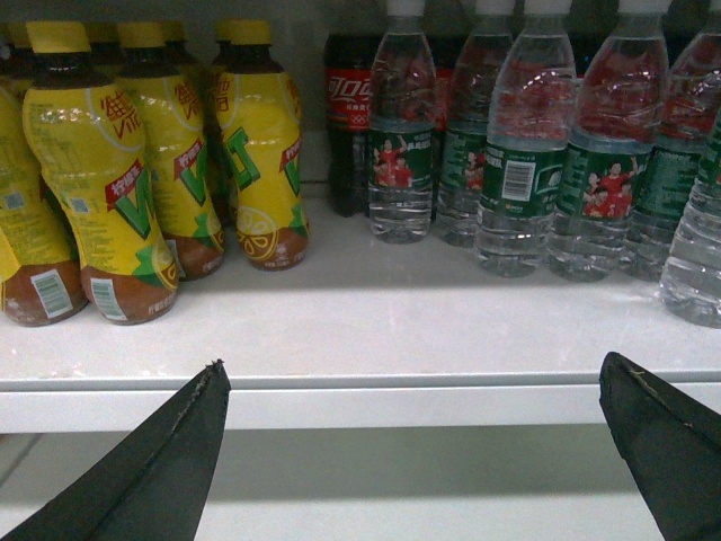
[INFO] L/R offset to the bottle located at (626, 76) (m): right by 0.177
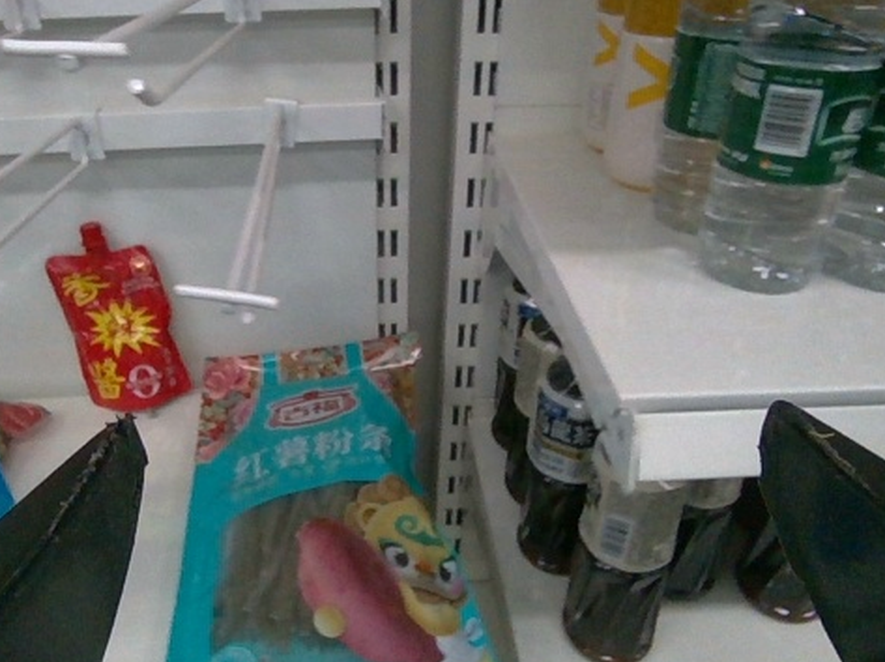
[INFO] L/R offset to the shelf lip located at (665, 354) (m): right by 0.122
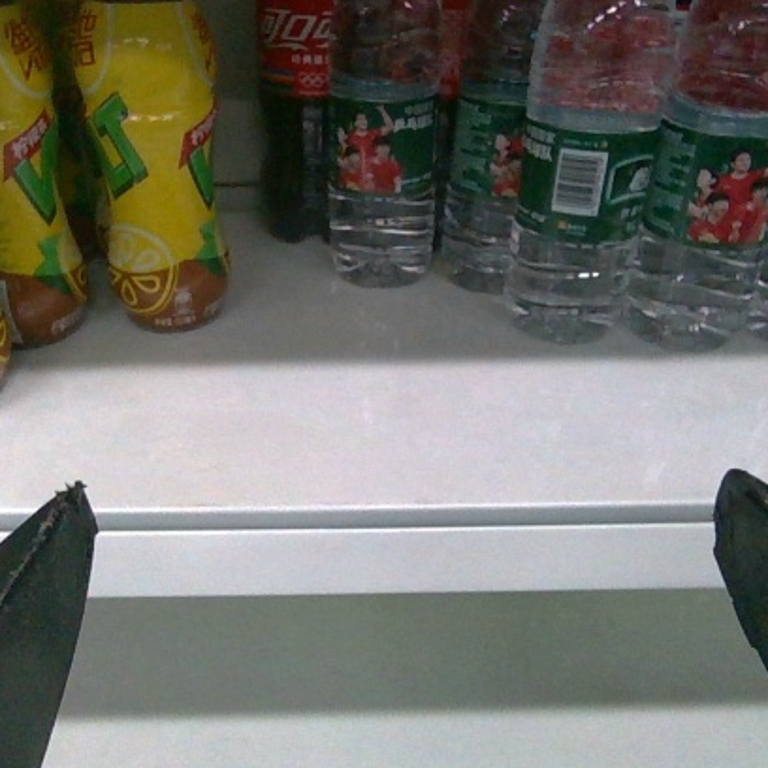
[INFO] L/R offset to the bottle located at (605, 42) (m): right by 0.115
